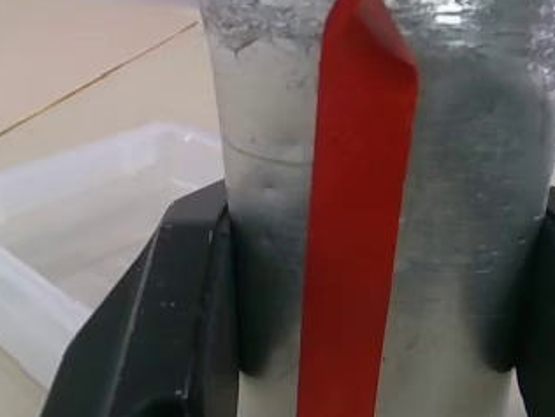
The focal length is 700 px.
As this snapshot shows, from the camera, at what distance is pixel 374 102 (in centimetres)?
6.4

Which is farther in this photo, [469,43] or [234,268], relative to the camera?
[234,268]

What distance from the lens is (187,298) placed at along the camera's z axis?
70 mm

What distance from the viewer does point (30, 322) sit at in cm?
20.1

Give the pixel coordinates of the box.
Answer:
(64, 241)

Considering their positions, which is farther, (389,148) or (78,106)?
(78,106)

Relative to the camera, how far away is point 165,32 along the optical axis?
59.5 cm

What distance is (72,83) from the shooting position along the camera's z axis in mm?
458

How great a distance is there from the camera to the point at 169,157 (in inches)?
11.64

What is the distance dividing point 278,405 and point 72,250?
0.200 meters

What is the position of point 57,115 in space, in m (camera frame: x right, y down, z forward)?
(-0.130, -0.055, 0.406)

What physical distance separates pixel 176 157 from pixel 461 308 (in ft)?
0.755

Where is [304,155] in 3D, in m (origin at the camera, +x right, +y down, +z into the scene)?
(0.003, -0.006, 0.071)

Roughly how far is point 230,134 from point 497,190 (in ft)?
0.097

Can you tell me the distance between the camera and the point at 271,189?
0.075m

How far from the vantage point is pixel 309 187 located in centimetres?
7.2

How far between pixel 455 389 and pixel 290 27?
0.047 meters

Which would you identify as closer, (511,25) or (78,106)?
(511,25)

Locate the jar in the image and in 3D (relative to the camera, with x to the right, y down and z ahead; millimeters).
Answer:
[389, 266], at (11, 6, 71)
